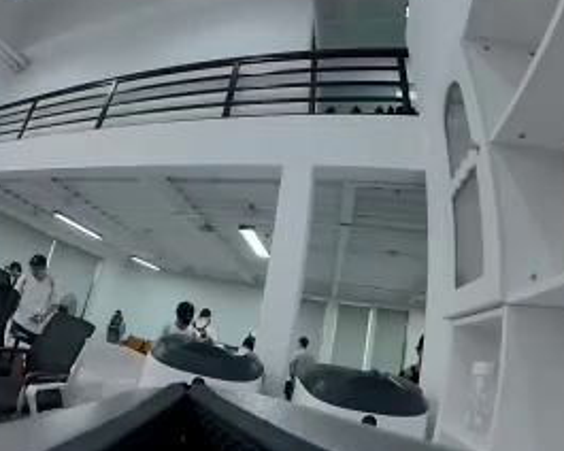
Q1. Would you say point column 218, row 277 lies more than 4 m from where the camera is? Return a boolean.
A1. true

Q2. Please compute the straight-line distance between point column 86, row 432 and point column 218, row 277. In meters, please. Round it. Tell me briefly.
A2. approx 5.9 m

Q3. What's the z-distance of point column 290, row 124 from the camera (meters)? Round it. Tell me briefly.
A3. Maybe 2.4 m.

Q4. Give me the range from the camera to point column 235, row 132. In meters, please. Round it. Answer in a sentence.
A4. The camera is 2.5 m from point column 235, row 132.

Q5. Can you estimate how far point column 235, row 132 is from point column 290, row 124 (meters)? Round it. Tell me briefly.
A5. Just about 0.4 m.

